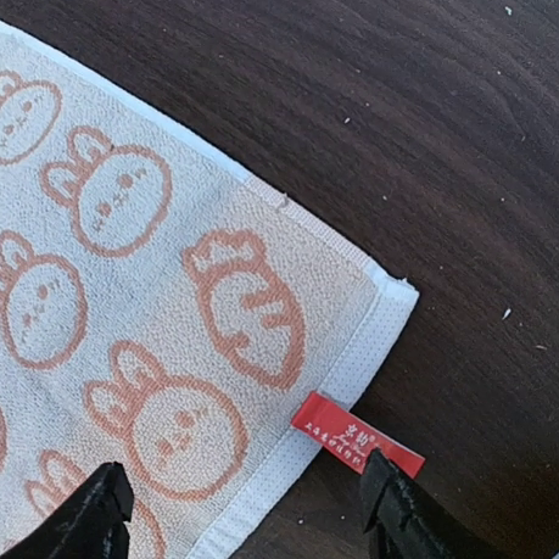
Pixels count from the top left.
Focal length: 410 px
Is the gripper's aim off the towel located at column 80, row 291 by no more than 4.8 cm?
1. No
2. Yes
1
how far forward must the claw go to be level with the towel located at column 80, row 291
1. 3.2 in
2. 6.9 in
1
